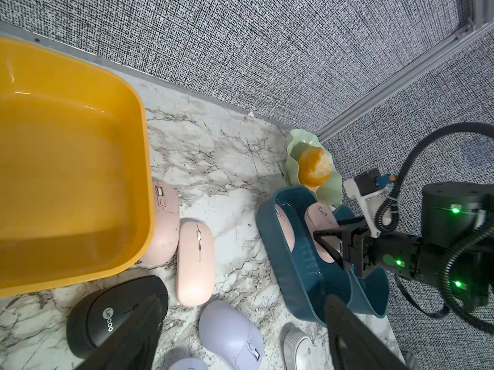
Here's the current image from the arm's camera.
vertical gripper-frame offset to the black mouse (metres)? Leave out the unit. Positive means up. -0.103
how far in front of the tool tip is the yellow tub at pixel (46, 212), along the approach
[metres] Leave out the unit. 0.127
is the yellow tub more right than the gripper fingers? no
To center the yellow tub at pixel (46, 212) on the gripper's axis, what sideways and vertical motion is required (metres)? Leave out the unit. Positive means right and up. (-0.209, -0.035)
